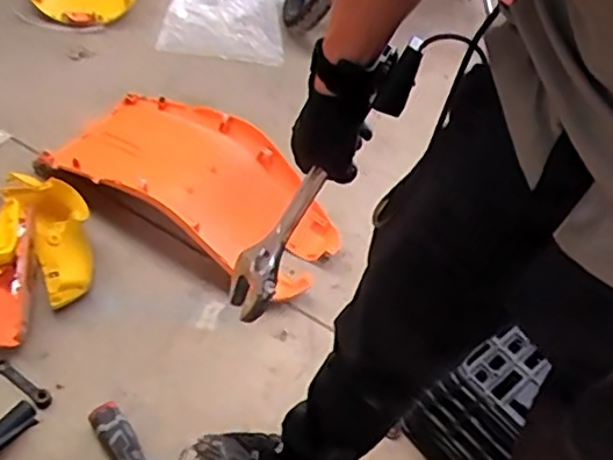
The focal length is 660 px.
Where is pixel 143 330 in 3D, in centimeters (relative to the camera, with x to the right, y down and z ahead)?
(-29.9, 18.4, 121.7)

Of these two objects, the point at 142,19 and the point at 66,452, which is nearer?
the point at 66,452

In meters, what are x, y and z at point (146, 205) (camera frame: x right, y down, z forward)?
(-0.316, -0.049, 1.315)

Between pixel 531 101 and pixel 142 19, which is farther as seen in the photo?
pixel 142 19

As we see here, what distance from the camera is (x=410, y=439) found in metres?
1.150

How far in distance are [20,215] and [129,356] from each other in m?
0.352

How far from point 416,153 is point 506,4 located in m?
0.989

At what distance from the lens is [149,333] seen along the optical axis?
1.219 meters

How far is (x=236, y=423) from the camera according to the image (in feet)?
3.798

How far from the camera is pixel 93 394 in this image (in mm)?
1151

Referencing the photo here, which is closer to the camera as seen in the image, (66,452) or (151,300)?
(66,452)

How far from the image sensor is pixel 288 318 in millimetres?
1305

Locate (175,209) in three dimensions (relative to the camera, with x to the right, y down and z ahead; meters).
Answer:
(-0.257, -0.040, 1.308)

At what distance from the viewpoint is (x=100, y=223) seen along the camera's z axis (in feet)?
4.077

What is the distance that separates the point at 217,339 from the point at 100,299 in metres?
0.230

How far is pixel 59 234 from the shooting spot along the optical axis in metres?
1.291

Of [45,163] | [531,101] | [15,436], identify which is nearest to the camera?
[531,101]

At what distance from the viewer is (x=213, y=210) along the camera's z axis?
1.342 m

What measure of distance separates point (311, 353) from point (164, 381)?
0.275 metres

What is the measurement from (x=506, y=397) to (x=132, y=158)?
2.836ft

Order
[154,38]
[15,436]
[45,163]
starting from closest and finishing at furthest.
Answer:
[15,436] < [45,163] < [154,38]

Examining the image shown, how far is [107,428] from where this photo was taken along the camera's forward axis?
1069 millimetres

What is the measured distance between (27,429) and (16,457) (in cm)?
5.5
